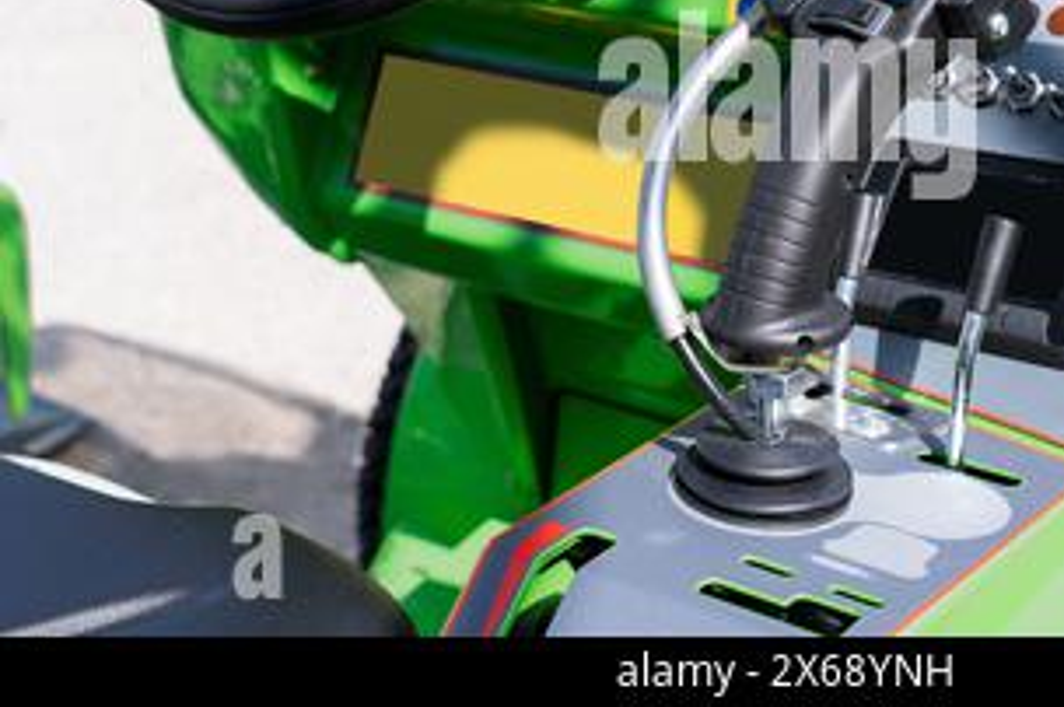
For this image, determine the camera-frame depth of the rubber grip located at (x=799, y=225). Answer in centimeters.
That's 116.3 centimeters.
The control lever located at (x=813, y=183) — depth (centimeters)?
Roughly 117.1 centimeters from the viewpoint.
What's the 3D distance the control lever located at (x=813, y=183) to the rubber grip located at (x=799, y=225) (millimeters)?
I'd say 19 millimeters.
